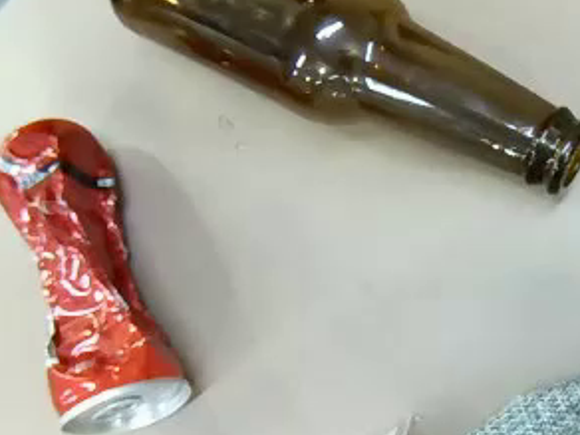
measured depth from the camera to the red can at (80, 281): 26.5 cm.
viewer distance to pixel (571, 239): 22.9 cm.
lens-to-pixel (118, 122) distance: 32.4 cm.
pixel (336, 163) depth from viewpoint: 27.1 cm.
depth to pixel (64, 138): 29.1 cm.
